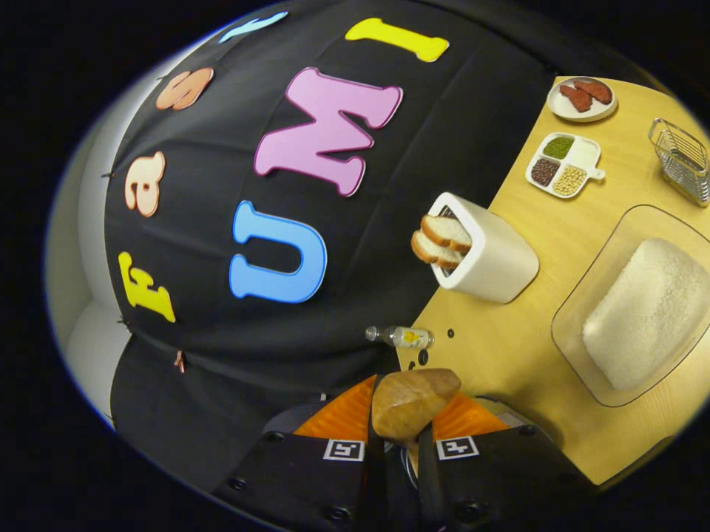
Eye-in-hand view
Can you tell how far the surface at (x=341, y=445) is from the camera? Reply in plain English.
The distance from the camera to the surface at (x=341, y=445) is 6.0 centimetres.
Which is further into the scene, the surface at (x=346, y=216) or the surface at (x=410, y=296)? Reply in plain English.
Between the surface at (x=410, y=296) and the surface at (x=346, y=216), the one that lies farther from the camera is the surface at (x=410, y=296).
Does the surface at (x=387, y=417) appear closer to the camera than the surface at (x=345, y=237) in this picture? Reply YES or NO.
YES.
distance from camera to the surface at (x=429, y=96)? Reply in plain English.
From the viewpoint of this photo, the surface at (x=429, y=96) is 46.7 centimetres away.
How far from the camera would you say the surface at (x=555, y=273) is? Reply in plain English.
The range from the camera to the surface at (x=555, y=273) is 31.7 centimetres.
